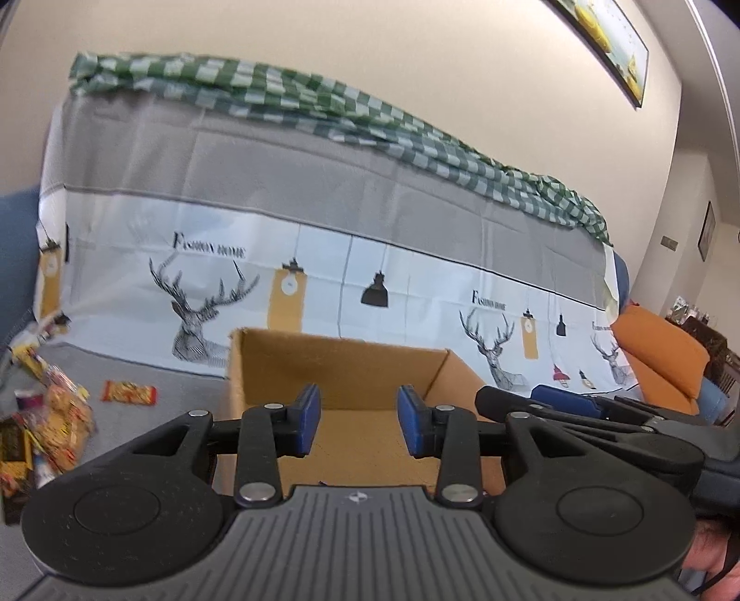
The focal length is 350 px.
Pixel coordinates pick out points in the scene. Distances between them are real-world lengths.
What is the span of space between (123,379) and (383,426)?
334mm

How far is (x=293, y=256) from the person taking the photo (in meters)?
0.581

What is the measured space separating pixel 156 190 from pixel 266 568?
1.887ft

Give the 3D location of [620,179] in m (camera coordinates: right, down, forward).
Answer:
(1.173, -0.590, 1.137)

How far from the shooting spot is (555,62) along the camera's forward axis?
0.799 m

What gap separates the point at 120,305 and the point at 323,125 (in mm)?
457

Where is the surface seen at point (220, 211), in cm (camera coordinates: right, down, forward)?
(-23.1, -16.2, 51.9)

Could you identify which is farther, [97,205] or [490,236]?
[490,236]

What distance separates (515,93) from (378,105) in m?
0.468

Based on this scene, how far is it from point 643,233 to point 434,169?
160.9 cm

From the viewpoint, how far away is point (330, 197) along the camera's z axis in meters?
0.590

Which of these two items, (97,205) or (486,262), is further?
(486,262)

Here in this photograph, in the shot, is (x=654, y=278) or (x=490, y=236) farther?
(x=654, y=278)

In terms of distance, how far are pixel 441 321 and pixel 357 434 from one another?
37.4 centimetres

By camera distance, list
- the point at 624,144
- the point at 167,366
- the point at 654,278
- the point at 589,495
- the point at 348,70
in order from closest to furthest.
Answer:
the point at 589,495, the point at 167,366, the point at 348,70, the point at 624,144, the point at 654,278

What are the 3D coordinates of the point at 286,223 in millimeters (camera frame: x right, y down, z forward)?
(-126, -148, 569)

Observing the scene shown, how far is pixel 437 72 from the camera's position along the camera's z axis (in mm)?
713

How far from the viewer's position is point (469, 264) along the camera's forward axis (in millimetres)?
734

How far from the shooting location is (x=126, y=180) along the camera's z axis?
0.432 meters

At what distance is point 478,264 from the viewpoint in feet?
2.446

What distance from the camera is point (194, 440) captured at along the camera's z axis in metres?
0.075

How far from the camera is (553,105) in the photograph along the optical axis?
86.4 cm

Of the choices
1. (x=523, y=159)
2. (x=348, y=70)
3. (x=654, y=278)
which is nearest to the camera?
(x=348, y=70)
